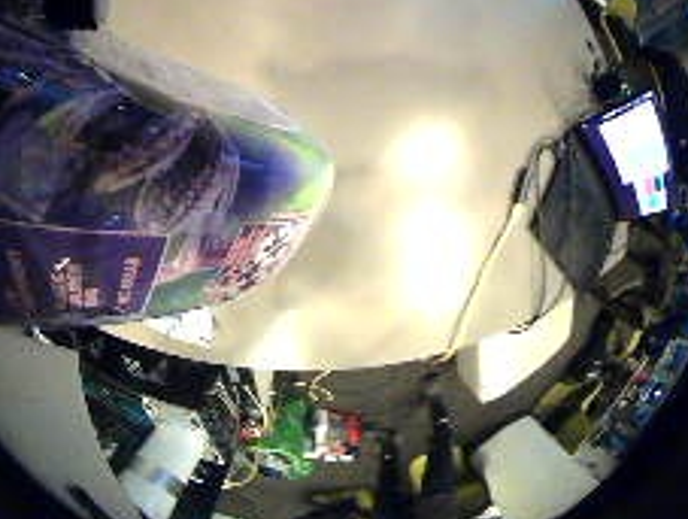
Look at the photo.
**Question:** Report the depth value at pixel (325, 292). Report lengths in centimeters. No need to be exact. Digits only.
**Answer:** 34

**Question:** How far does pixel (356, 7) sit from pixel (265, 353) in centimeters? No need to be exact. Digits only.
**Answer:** 59

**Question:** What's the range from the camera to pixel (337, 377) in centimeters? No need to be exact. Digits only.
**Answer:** 123

